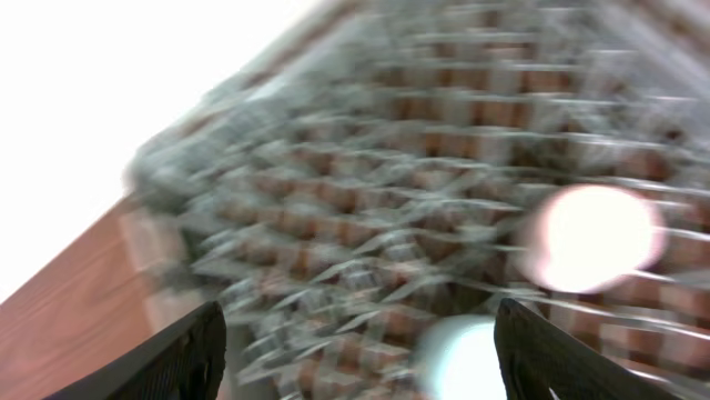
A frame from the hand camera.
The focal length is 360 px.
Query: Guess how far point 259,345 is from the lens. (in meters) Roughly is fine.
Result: 0.38 meters
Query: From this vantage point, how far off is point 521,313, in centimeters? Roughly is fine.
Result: 8 centimeters
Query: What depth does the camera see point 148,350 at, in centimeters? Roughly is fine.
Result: 7 centimeters
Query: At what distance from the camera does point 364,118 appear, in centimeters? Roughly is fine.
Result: 41 centimeters
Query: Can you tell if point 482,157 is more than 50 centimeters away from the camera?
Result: No
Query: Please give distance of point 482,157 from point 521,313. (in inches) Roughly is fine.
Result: 12 inches
